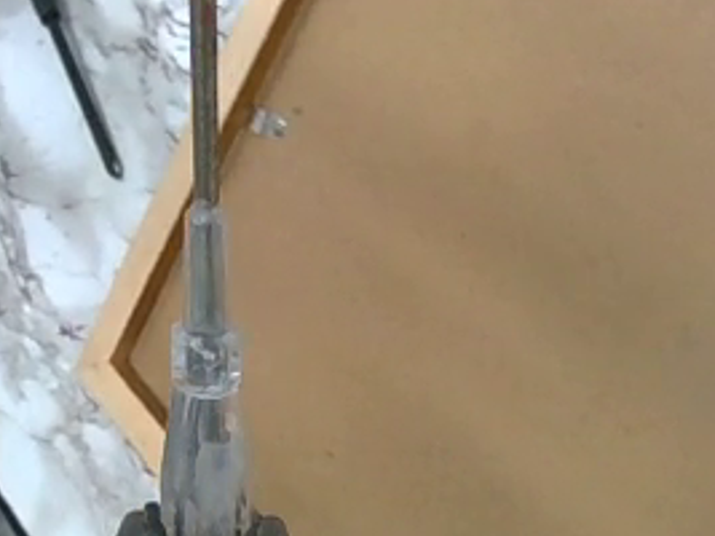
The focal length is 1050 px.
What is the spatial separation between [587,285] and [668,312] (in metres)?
0.021

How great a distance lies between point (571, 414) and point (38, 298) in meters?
0.247

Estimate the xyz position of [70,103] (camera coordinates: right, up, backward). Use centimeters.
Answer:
(-11.8, 6.7, -43.3)

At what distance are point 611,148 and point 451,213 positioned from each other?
4.7cm

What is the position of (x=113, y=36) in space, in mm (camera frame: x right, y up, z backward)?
(-97, 91, -424)

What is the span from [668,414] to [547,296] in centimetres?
4.2

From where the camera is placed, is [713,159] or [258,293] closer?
[713,159]

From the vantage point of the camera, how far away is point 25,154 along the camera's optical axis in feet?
1.459

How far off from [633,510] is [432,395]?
63mm

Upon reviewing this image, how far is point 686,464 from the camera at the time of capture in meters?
0.243

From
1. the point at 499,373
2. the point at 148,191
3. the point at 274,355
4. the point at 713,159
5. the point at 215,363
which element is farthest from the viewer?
the point at 148,191

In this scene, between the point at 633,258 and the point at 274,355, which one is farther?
the point at 274,355

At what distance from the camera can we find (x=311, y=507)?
0.311 meters

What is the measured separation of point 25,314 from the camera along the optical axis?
0.428 metres

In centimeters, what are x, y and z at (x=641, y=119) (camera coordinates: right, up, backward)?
(6.6, 3.4, -25.8)

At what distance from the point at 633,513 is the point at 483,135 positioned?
10.4cm

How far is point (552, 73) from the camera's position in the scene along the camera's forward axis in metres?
0.273

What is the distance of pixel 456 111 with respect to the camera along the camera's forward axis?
0.957 feet

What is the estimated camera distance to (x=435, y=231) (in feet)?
0.961

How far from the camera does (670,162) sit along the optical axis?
0.830 feet

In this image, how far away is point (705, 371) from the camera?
9.56 inches

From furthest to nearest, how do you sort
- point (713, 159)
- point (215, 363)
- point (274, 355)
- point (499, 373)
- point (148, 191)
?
1. point (148, 191)
2. point (274, 355)
3. point (499, 373)
4. point (713, 159)
5. point (215, 363)

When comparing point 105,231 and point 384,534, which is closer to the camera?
point 384,534
